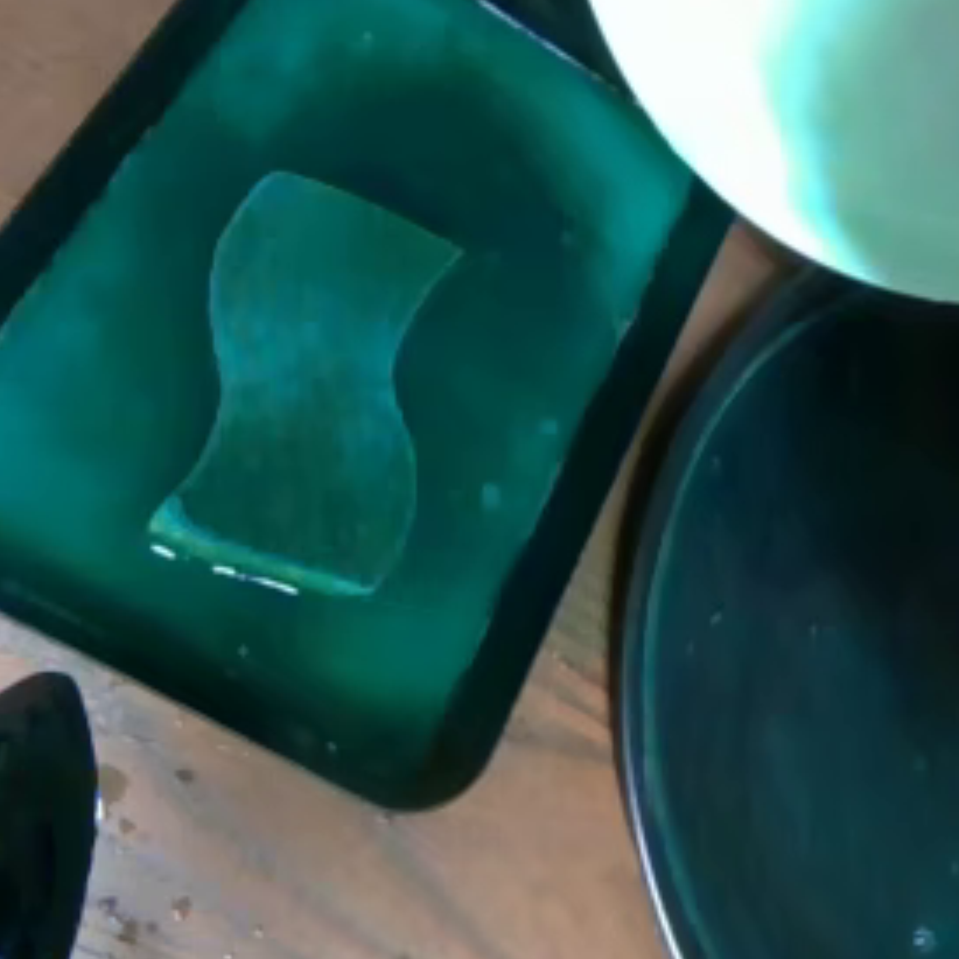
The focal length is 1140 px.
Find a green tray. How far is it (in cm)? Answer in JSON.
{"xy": [243, 428], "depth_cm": 34.4}
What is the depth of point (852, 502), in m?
0.42
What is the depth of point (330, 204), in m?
0.36
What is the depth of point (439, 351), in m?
0.38
